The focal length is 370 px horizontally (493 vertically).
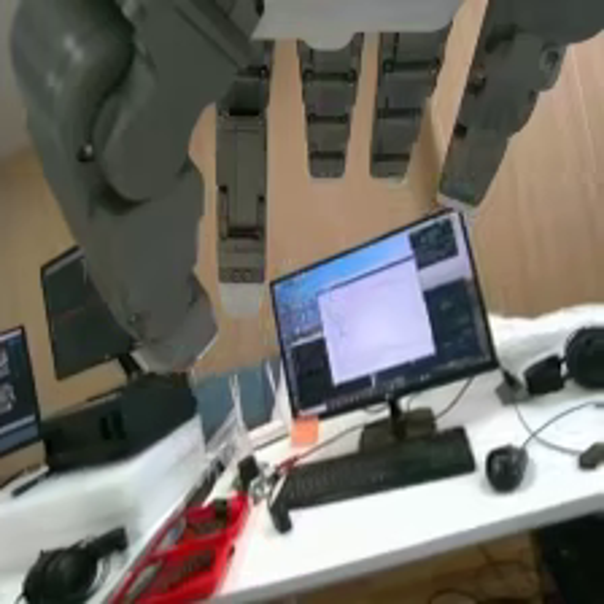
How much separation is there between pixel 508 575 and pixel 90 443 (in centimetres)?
159.0

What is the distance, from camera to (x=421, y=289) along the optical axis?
3.116 ft

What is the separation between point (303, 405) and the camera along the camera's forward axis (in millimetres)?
1028

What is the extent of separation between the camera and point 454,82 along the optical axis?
91.50 inches

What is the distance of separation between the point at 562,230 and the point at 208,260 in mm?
2429

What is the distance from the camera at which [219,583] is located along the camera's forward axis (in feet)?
2.124

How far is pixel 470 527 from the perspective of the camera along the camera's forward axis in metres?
0.582

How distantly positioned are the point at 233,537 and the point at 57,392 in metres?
2.698

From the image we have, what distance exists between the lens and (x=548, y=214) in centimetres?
226.4

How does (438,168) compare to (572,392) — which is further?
(438,168)

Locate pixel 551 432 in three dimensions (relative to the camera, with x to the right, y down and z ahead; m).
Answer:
(0.494, 0.200, 0.737)

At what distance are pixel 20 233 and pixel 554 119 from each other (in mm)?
3843

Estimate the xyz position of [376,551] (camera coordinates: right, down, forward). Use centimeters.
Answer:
(11.6, 31.1, 60.5)

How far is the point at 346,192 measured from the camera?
2662 millimetres

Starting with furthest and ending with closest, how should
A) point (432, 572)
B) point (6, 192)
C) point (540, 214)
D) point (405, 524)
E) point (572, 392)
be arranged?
point (6, 192) → point (540, 214) → point (432, 572) → point (572, 392) → point (405, 524)

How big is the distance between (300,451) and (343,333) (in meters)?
0.314

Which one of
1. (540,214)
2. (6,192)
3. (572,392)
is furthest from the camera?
(6,192)

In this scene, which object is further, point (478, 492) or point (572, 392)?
point (572, 392)

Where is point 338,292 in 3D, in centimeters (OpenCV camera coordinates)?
(8.9, -1.7, 101.9)

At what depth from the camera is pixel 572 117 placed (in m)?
2.235

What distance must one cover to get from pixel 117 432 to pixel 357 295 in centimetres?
76.9

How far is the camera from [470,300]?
0.910 m
